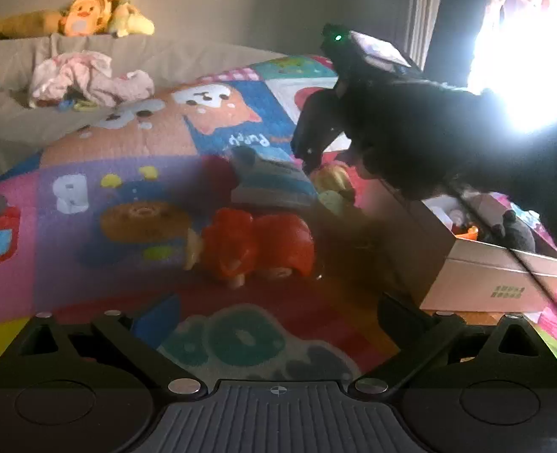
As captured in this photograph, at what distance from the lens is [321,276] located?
0.817 ft

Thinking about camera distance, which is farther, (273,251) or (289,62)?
(289,62)

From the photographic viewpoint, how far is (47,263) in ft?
0.611

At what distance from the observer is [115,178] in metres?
0.292

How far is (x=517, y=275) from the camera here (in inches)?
8.82

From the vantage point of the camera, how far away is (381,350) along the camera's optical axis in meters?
0.189

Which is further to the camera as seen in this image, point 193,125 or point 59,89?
point 59,89

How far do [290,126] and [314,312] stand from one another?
1.182 ft

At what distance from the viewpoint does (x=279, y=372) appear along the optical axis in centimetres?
16.1

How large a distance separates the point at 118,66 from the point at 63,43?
0.370m

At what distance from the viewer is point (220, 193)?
334 millimetres

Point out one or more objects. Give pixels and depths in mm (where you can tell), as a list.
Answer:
- blue tissue pack [272,183]: 306 mm
- bright window [539,56]
- beige sofa [192,56]: 1085 mm
- small yellow-lidded jar [334,185]: 330 mm
- cardboard box [488,281]: 223 mm

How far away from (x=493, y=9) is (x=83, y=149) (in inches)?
113.68

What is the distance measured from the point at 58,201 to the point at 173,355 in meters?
0.200

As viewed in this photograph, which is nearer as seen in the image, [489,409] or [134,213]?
[489,409]

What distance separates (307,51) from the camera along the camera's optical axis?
1280mm

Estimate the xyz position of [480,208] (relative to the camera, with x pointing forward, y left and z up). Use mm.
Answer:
(392, -293, 25)

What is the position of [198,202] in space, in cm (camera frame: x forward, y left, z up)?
(30.9, 8.0, 2.4)
